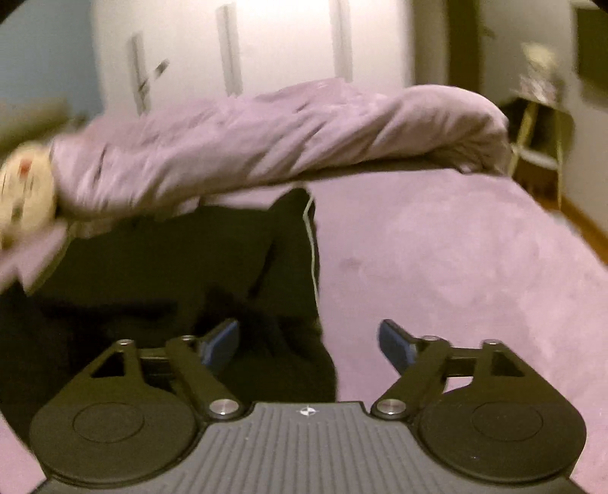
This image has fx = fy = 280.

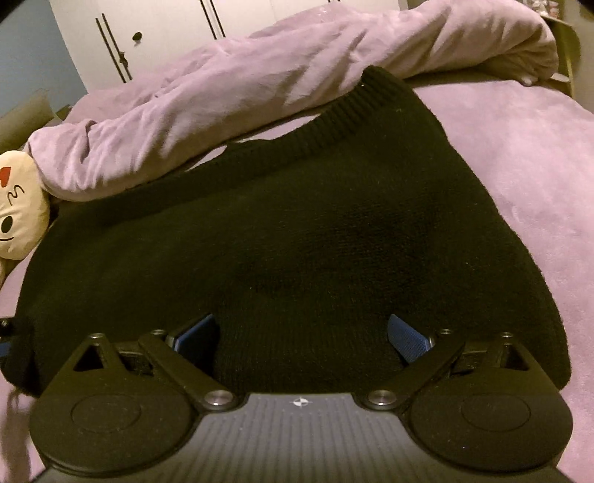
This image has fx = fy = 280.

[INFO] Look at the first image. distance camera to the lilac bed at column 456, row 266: 11.6 inches.
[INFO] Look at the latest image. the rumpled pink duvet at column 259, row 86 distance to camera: 13.2 inches.
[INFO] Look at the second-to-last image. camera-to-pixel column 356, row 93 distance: 38.6 inches.
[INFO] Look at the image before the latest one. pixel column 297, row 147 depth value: 20.7 inches.
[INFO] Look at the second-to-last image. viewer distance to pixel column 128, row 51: 59.2 inches.
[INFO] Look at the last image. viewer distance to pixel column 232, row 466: 1.4 inches.
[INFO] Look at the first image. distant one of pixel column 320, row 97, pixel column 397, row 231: Pixel column 320, row 97.
